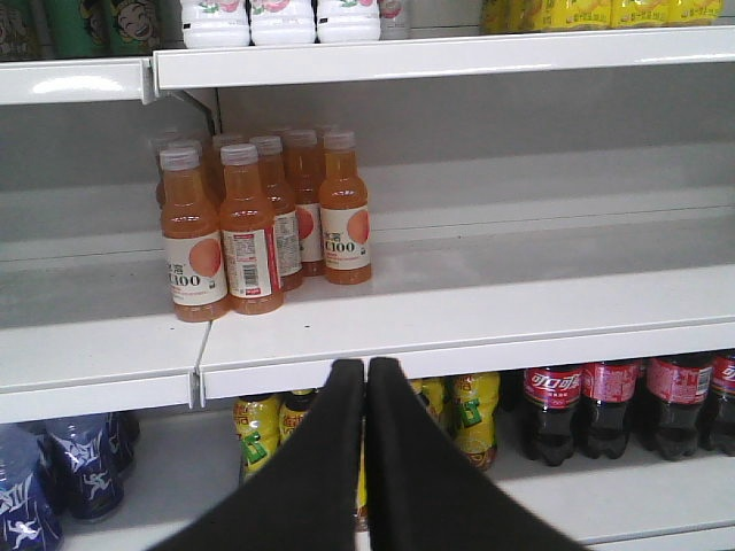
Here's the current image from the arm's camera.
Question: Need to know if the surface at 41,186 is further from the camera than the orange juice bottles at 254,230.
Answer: Yes.

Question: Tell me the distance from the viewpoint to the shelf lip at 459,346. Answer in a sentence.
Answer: The photo places the shelf lip at 459,346 at a depth of 601 mm.

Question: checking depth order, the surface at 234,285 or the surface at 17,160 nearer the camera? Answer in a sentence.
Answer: Looking at the surface at 234,285 and the surface at 17,160, the camera sits closer to the surface at 234,285.

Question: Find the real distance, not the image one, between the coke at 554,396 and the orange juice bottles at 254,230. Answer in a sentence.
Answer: Measured in 3D, the distance from the coke at 554,396 to the orange juice bottles at 254,230 is 475 mm.

